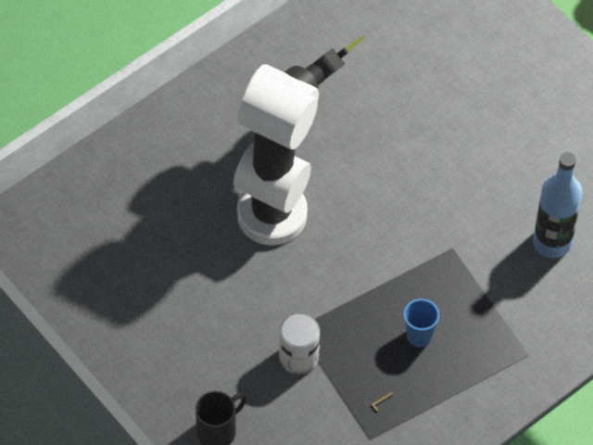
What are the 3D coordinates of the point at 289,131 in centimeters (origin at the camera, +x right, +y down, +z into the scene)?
(-1.3, -16.6, 484.6)

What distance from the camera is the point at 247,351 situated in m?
5.042

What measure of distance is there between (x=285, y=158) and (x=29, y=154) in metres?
0.542

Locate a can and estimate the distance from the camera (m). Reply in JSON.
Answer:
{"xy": [299, 343], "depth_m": 4.925}

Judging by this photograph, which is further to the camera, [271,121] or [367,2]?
[367,2]

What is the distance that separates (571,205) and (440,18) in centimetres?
62.7

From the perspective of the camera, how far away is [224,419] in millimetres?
4965

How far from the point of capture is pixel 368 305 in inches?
200.50

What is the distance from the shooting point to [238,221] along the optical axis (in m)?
5.173

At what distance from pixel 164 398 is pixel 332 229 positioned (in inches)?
19.06

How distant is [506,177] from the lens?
5.244 metres

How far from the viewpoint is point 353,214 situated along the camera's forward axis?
5.197 m

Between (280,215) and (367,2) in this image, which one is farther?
(367,2)

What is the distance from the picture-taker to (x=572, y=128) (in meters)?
5.304

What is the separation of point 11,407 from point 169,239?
0.468 metres

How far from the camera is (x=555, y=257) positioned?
5.150 m

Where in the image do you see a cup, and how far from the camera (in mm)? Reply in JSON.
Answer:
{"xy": [421, 322], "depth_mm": 5056}

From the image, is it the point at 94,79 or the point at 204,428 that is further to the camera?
the point at 94,79

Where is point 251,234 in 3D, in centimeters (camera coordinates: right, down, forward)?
(-8.7, 2.2, 514.4)
